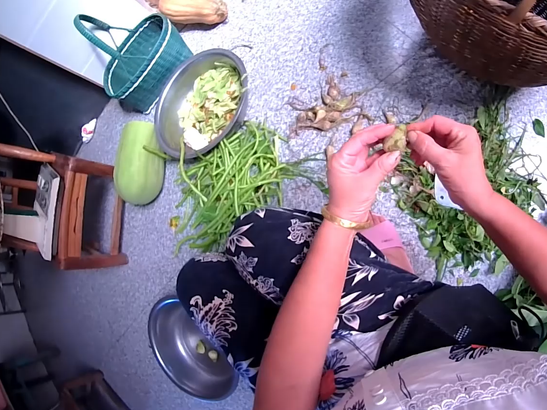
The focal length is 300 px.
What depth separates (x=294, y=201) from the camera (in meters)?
0.762

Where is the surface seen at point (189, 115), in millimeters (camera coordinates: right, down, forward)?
(-278, -276, 884)

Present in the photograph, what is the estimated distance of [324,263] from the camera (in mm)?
323

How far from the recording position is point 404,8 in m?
0.654

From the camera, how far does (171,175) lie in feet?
3.056

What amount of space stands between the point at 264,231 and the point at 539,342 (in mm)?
414

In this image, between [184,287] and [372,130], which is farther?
[184,287]

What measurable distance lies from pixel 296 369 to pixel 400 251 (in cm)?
41.7

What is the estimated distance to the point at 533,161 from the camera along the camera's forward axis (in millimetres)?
511

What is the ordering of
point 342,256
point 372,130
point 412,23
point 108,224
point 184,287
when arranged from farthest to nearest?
point 108,224, point 412,23, point 184,287, point 342,256, point 372,130

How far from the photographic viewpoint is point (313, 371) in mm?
302

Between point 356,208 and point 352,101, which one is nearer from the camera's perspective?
point 356,208

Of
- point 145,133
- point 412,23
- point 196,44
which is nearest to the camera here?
point 412,23

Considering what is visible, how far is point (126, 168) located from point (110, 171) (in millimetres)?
169

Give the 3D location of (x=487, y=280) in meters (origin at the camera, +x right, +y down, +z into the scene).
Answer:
(0.502, 0.193, 0.555)

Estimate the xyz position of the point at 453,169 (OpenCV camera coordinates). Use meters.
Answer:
(0.178, -0.035, 0.252)

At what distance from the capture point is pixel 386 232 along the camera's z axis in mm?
625

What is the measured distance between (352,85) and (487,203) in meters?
0.568

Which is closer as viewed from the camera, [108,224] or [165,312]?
[165,312]

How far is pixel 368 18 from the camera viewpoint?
0.699 m

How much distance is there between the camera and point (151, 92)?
2.987 ft

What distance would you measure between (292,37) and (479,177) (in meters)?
0.747

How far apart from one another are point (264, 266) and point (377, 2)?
80.5cm
